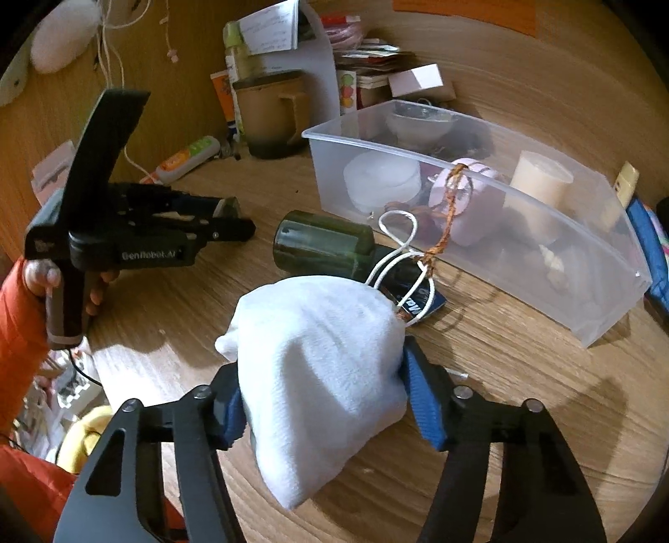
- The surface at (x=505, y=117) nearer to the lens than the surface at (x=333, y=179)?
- No
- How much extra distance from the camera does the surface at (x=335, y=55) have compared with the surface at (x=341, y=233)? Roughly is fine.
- Around 0.09 m, I think.
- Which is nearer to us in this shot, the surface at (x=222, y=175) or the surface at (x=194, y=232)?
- That's the surface at (x=194, y=232).
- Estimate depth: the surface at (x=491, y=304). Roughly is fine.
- That's 0.15 m.
